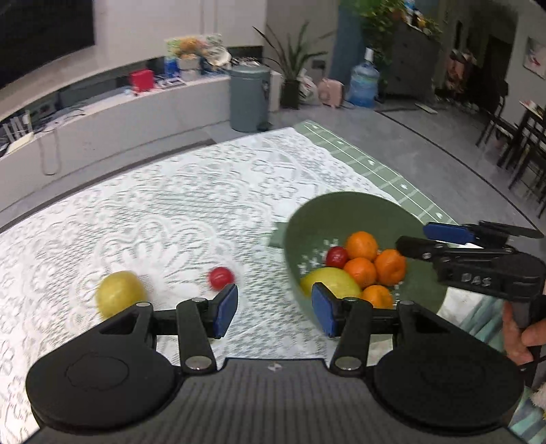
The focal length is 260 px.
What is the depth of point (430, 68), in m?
2.35
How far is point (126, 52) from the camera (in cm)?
107.7
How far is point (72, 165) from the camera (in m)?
1.09
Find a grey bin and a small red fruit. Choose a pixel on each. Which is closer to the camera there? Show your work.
Grey bin: pixel (249, 85), depth ~ 127.8 cm
Small red fruit: pixel (338, 256), depth ~ 31.5 cm
Compare the depths: 31.5 < 127.8
Closer to the camera: small red fruit
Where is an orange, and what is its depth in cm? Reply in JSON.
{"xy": [389, 262], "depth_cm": 29.3}
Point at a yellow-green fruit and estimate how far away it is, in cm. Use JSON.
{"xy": [120, 290], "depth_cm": 22.3}
